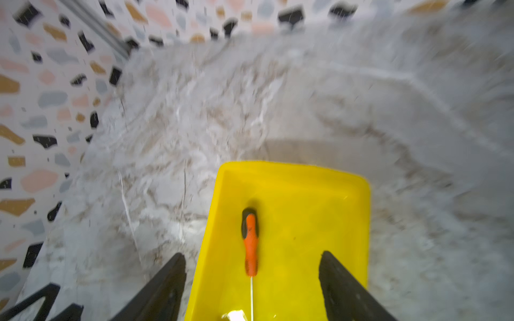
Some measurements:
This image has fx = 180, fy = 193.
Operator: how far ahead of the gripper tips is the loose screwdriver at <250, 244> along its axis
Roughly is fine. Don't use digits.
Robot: eleven centimetres
